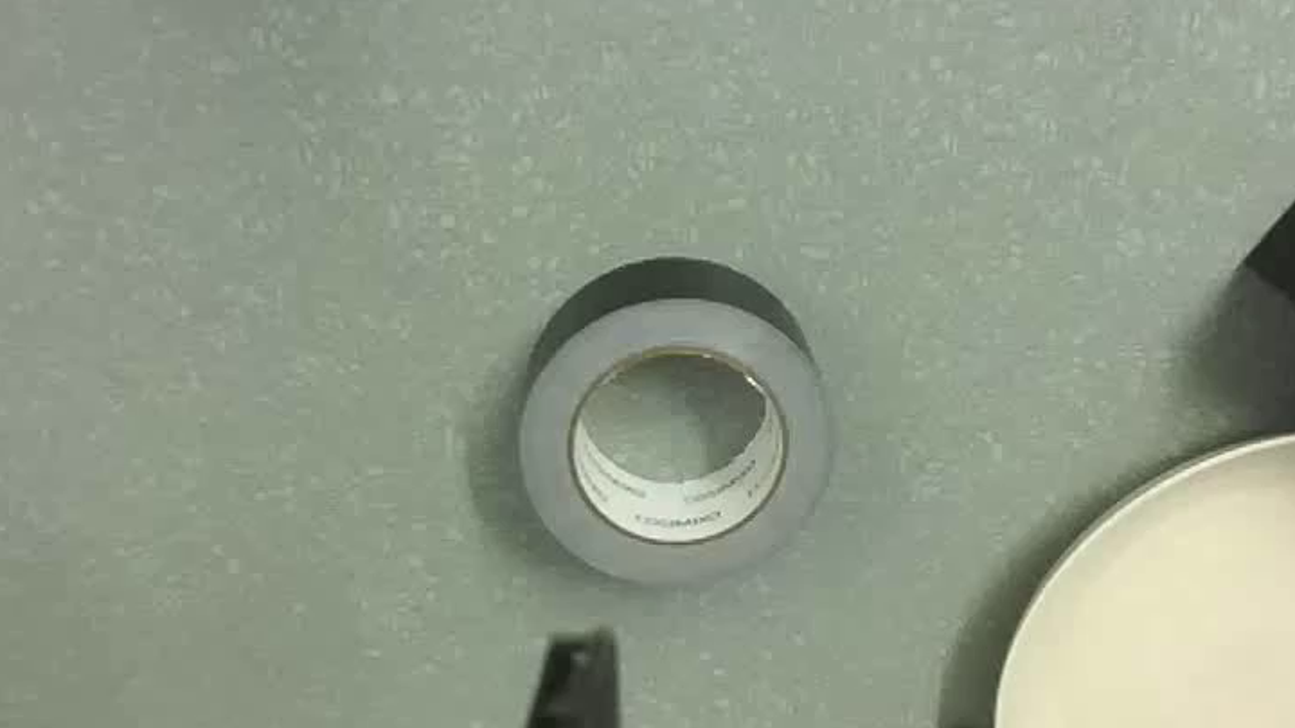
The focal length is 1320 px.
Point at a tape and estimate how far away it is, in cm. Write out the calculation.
Position in the image: (664, 531)
Opposite edges: (520, 421), (828, 421)
Span in the image = 828 − 520 = 308 px
Actual span ≈ 11.3 cm
Depth = focal length × actual span / span in the image = 1320 × 11.3 / 308 = 48.4 cm
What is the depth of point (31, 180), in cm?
48.3
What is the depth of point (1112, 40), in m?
0.480
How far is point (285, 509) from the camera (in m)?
0.555
